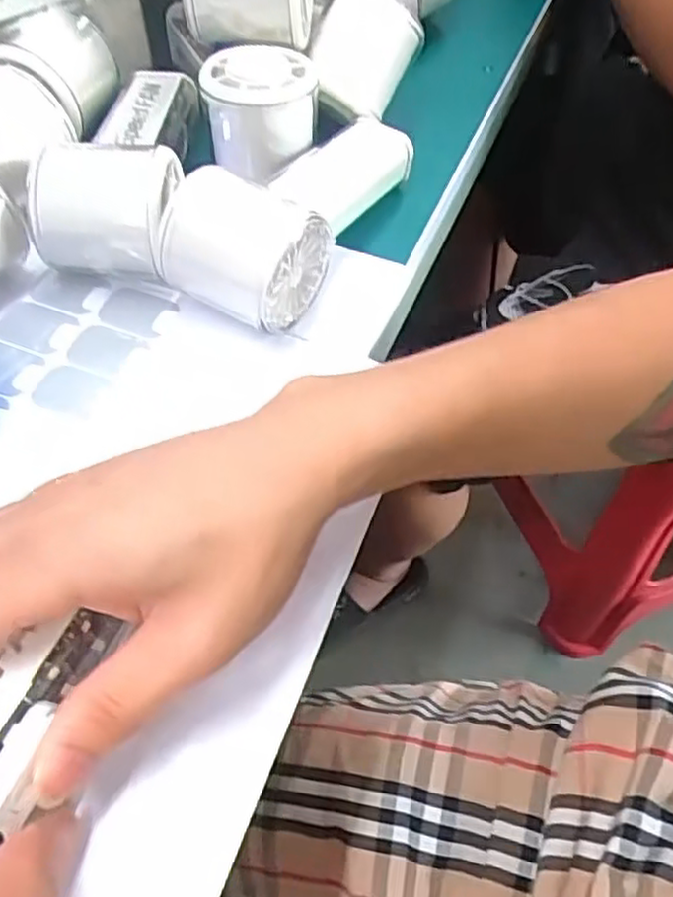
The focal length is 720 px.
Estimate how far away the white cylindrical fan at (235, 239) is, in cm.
31.9
